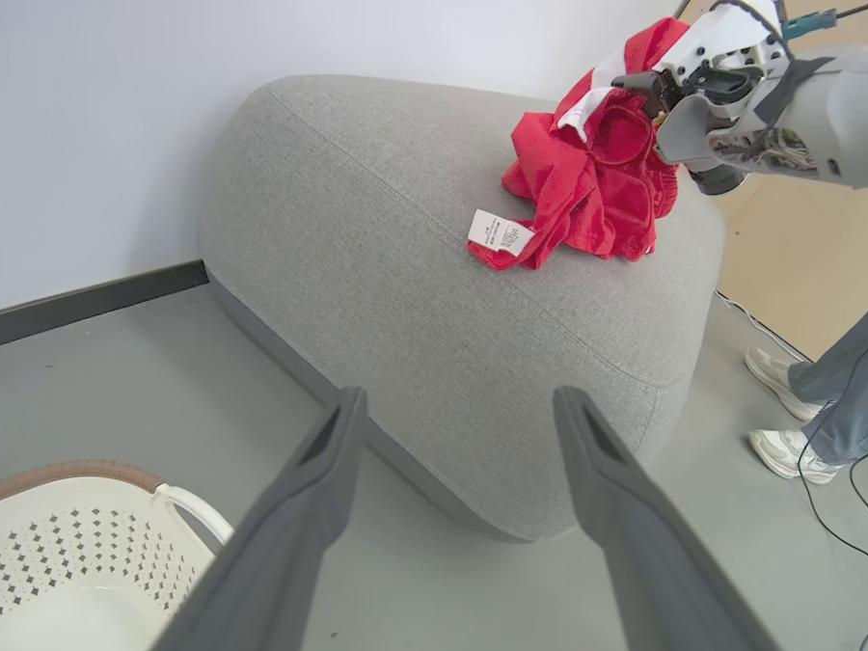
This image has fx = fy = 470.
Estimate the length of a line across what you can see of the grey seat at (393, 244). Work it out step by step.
Physical size ≈ 52.9 cm
Edges: (218, 140), (680, 415)
Size in pixels = √((680 - 218)² + (415 - 140)²) = 538 px
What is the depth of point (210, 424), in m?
0.522
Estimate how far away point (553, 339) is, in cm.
39.0
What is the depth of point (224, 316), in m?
0.637
